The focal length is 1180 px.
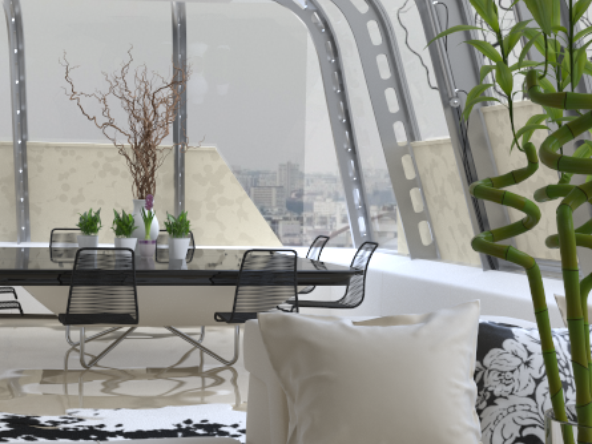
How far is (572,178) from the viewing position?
713 cm

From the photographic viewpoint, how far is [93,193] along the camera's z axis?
11.9 metres

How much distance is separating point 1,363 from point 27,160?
365cm

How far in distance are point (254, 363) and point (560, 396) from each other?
202cm

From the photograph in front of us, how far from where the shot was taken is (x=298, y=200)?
12014mm

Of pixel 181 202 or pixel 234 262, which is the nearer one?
pixel 234 262

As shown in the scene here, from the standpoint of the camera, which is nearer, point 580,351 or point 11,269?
point 580,351

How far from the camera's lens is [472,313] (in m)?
3.16

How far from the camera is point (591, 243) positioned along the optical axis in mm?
1646

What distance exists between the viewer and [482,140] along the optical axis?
28.0 feet

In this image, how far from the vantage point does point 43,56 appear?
1156 centimetres

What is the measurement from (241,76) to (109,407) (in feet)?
17.7

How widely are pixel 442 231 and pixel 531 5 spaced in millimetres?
8597

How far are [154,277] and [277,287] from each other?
80 cm

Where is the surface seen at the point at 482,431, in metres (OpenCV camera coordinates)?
(0.49, 0.55, 3.05)

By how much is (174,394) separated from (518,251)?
5.93m

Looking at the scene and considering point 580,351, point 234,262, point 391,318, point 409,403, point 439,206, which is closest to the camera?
point 580,351

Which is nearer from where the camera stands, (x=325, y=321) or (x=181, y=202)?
(x=325, y=321)

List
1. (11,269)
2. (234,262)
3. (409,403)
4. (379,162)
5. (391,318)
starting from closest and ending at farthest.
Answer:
(409,403), (391,318), (11,269), (234,262), (379,162)

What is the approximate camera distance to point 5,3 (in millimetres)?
10975

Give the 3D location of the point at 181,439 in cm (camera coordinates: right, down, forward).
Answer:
(-35, 66, 362)

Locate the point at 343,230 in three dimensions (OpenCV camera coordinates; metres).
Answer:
(0.50, 0.09, 12.11)

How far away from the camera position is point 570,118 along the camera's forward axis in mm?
1733
